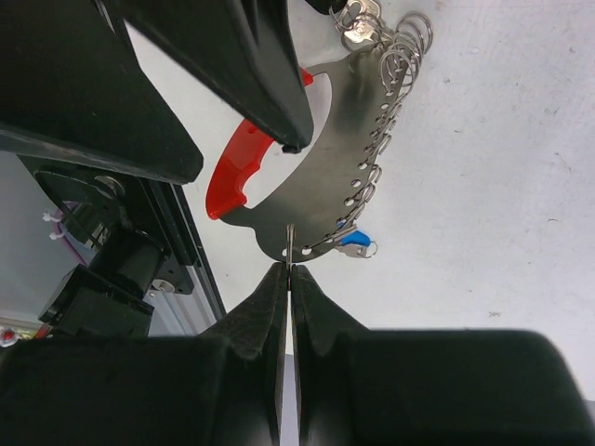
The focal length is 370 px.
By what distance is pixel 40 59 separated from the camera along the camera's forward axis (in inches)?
2.92

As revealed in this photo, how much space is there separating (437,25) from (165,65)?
177mm

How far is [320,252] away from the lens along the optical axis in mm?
138

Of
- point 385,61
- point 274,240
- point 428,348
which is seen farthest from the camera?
point 385,61

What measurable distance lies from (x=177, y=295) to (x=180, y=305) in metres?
0.028

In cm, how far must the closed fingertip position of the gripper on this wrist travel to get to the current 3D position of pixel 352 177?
4.7

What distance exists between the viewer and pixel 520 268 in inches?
13.07

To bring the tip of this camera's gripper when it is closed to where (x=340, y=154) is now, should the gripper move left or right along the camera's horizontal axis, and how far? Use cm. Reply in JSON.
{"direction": "right", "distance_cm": 2.3}

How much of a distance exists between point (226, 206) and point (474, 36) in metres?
0.167

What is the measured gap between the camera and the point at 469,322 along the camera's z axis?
411 millimetres

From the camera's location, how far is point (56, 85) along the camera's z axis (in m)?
0.076

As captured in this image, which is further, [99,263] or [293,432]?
[293,432]

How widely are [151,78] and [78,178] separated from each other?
0.139 meters

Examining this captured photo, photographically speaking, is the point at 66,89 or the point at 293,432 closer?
the point at 66,89

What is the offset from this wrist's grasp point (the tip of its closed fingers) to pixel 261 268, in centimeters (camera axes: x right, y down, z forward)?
(-3.5, 3.4, 25.9)

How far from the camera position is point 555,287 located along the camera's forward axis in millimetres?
342

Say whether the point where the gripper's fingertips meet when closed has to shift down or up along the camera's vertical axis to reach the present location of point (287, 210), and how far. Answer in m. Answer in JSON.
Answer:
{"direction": "up", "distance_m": 0.024}

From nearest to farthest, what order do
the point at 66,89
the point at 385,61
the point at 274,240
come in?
the point at 66,89
the point at 274,240
the point at 385,61

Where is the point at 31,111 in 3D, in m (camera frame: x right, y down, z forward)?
(-0.051, -0.021, 0.070)

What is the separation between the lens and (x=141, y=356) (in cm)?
3.2

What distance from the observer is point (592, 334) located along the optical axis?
15.17 inches

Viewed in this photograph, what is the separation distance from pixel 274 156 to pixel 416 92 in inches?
4.54

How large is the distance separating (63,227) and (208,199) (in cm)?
33.4

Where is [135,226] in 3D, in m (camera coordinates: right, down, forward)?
(-0.164, 0.004, 0.373)

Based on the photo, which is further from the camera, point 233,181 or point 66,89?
point 233,181

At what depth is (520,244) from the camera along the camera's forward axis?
311mm

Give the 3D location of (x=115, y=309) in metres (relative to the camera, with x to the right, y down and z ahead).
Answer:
(-0.150, 0.073, 0.303)
